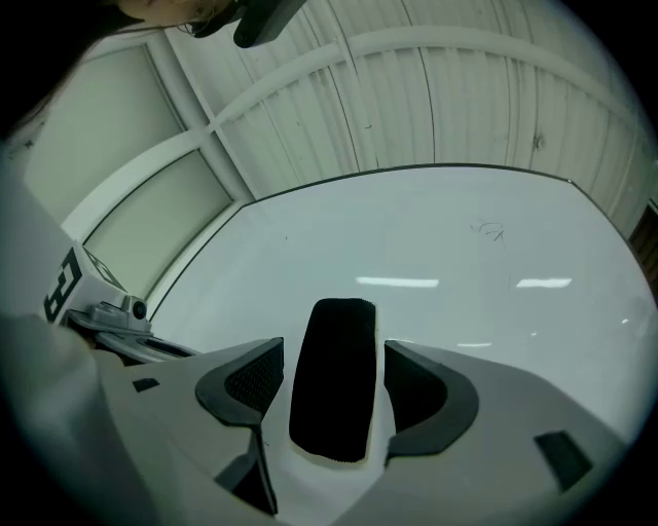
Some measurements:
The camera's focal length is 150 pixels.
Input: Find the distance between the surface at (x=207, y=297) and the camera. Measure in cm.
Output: 25 centimeters.
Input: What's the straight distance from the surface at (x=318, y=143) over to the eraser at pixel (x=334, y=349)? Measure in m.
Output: 1.64 meters.
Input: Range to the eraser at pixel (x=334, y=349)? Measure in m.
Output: 0.09 meters.
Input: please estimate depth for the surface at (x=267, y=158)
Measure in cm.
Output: 141 centimeters.
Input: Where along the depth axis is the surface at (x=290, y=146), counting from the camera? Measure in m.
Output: 1.31 meters.
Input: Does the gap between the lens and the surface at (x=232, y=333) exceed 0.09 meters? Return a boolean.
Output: True
